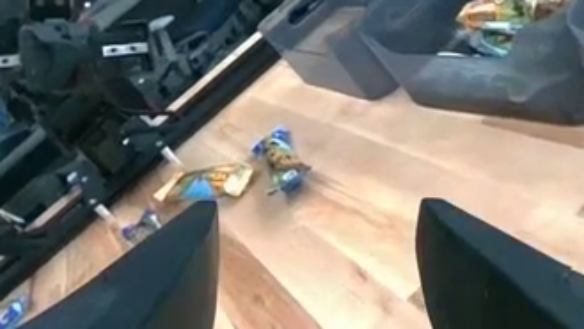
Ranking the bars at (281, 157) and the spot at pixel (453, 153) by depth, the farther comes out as the bars at (281, 157).
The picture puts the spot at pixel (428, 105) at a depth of 47 centimetres.
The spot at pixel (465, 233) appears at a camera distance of 9 centimetres.
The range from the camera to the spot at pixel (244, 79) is 78 centimetres.
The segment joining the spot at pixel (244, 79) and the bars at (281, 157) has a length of 29 centimetres.
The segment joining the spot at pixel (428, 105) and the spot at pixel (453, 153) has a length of 7 centimetres.
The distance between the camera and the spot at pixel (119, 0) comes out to 124 centimetres.
